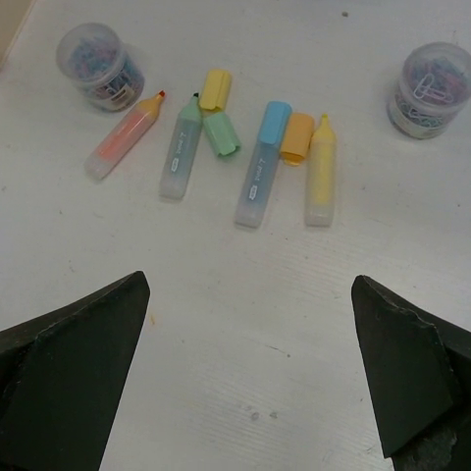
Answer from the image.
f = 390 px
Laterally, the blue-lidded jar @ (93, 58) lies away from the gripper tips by 0.147 meters to the left.
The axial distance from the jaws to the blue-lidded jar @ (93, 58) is 0.256 meters.
